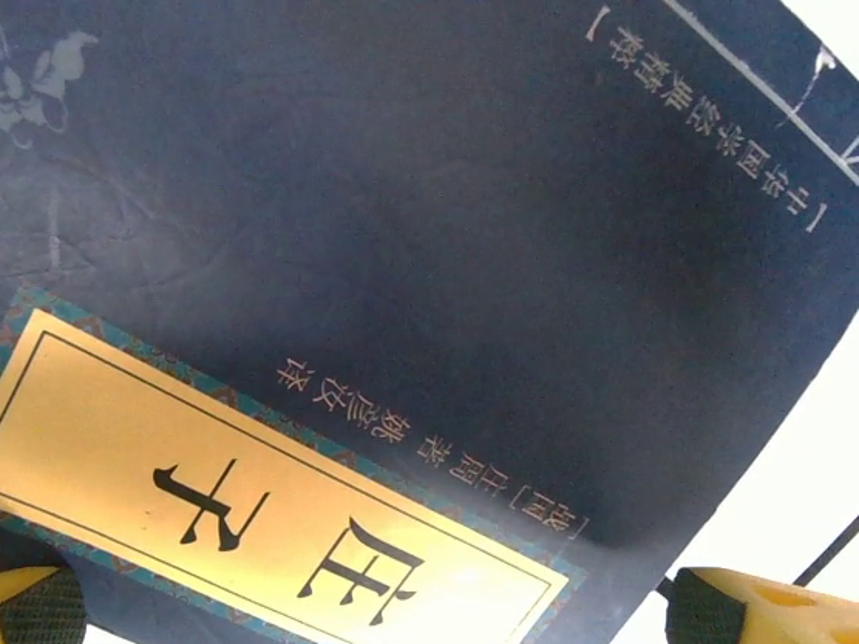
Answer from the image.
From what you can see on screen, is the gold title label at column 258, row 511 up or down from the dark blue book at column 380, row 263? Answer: down
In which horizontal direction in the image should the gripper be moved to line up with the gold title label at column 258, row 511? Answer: left
